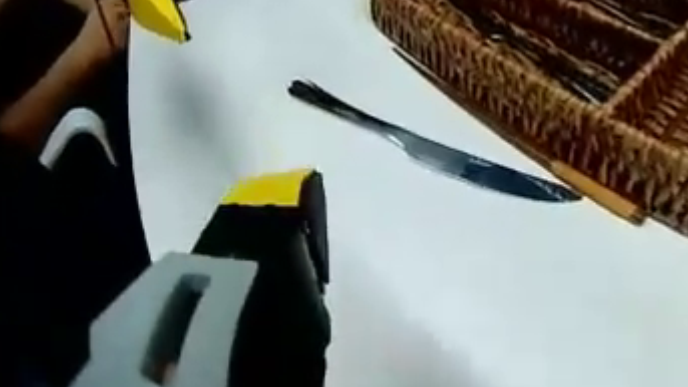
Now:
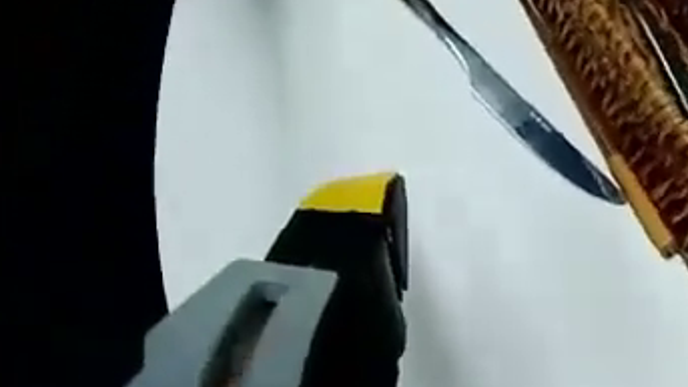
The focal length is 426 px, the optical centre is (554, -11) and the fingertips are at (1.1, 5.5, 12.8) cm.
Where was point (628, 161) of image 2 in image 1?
[568, 162]
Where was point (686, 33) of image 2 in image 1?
[573, 47]
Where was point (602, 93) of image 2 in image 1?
[520, 119]
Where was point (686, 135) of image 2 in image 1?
[595, 112]
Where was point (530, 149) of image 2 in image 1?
[479, 186]
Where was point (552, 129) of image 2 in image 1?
[492, 164]
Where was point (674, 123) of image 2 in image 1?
[581, 108]
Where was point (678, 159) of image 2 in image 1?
[601, 136]
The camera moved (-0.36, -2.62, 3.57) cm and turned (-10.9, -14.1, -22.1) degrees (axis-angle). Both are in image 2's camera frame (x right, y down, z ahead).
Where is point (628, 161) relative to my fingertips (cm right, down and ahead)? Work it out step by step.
Same point in image 1: (568, 162)
Lens distortion: small
With the camera's turn undone = (568, 162) rotated by (10.9, 14.1, 22.1) degrees = (620, 90)
Disparity in y = 90 - 161 = -71 px
Pixels from centre = 90 - (-11) = 101 px
Depth = (focal length * move down - pixels from centre * move ahead) / disparity = (426 * (-2.62) - 101 * 3.57) / (-71) = (-1116.12 - 360.57) / (-71) = -1476.69 / (-71) = 20.8 cm
Right of the camera ~ 3.9 cm
Down from the camera ~ 9.0 cm
From the fingertips = (right, down, depth) - fingertips = (3.9, 9.0, 20.8) - (1.1, 5.5, 12.8) = (2.8, 3.5, 8.0) cm
Is that point where the fingertips would close? no
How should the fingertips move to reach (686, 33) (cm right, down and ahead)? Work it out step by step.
Same point in image 1: (573, 47)
Lens distortion: small
With the camera's turn undone = (573, 47) rotated by (10.9, 14.1, 22.1) degrees = (670, -9)
Disparity in y = -9 - 33 = -42 px
Pixels from centre = -9 - (-11) = 2 px
Depth = (focal length * move down - pixels from centre * move ahead) / disparity = (426 * (-2.62) - 2 * 3.57) / (-42) = (-1116.12 - 7.14) / (-42) = -1123.26 / (-42) = 26.7 cm
Right of the camera ~ 8.6 cm
Down from the camera ~ 2.8 cm
From the fingertips = (right, down, depth) - fingertips = (8.6, 2.8, 26.7) - (1.1, 5.5, 12.8) = (7.5, -2.7, 13.9) cm
Is that point where the fingertips would close? no
